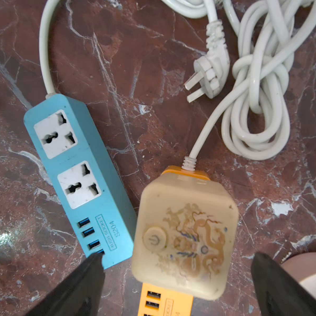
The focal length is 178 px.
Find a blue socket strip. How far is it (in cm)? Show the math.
Location: (78, 174)
Opposite edges: (47, 99), (123, 260)
Size in the image = sqrt((123 - 47)^2 + (260 - 99)^2) = 178 px
True size: about 15.8 cm
Depth = focal length * true size / size in the image = 178 * 15.8 / 178 = 15.8 cm
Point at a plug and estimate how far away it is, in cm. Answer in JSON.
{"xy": [185, 240], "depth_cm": 9.9}
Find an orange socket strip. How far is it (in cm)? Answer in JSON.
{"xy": [165, 300], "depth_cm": 16.7}
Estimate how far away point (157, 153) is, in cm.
19.1
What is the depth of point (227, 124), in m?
0.162
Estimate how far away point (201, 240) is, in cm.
9.8
